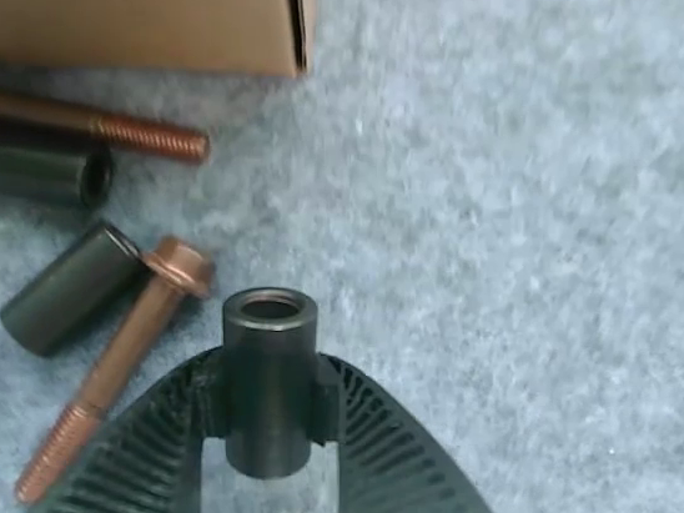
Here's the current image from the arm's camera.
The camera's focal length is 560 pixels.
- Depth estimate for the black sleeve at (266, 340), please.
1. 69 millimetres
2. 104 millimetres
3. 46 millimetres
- 2. 104 millimetres
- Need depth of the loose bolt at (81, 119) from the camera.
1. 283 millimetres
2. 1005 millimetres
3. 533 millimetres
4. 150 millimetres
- 4. 150 millimetres
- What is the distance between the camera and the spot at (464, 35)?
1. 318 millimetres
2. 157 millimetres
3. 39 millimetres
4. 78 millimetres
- 2. 157 millimetres
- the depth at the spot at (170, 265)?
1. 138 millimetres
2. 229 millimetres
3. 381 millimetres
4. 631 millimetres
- 1. 138 millimetres
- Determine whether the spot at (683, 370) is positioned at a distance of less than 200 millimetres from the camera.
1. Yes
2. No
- 1. Yes
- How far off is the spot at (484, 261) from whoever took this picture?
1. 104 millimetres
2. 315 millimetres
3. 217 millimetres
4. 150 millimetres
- 4. 150 millimetres
